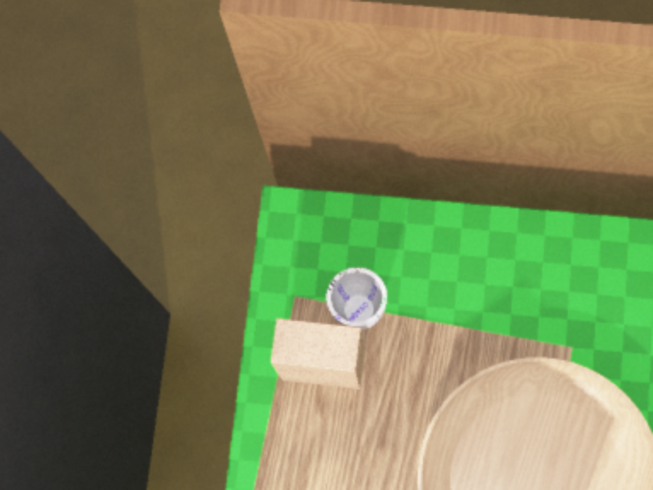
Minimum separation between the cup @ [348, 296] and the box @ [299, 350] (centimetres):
1 centimeter
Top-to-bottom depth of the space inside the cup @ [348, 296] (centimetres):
6 centimeters
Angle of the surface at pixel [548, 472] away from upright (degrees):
90 deg
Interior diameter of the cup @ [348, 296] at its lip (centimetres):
5 centimeters
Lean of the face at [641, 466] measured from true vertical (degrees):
49 deg
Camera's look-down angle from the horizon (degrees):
74 deg
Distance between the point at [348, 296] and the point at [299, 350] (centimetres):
14 centimeters
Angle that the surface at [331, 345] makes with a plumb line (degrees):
90 deg
